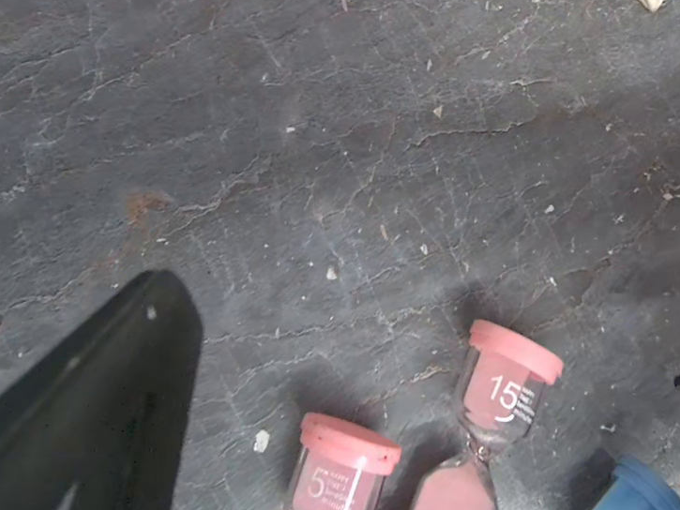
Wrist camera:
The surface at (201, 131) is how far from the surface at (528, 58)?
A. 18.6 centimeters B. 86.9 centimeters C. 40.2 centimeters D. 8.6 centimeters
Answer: A
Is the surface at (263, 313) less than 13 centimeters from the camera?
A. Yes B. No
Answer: B
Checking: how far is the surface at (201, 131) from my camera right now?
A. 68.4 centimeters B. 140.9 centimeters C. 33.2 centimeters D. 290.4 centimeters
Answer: C
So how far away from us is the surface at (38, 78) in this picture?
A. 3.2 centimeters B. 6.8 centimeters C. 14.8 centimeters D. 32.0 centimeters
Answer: D
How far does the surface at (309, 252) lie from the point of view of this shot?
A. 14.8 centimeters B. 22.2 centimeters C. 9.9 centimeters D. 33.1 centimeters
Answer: D
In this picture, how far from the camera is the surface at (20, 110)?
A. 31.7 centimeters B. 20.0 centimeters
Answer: A
